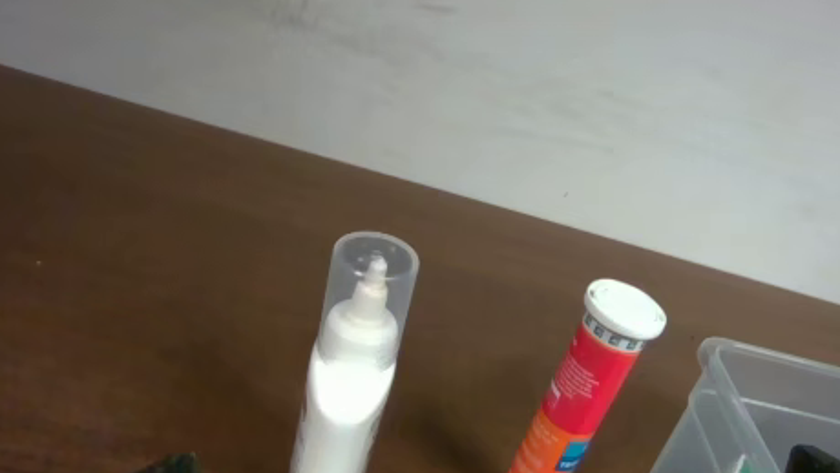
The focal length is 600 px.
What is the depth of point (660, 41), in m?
0.559
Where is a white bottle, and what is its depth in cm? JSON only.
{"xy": [377, 262], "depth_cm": 20.2}
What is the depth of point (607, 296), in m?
0.243
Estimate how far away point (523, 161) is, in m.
0.612
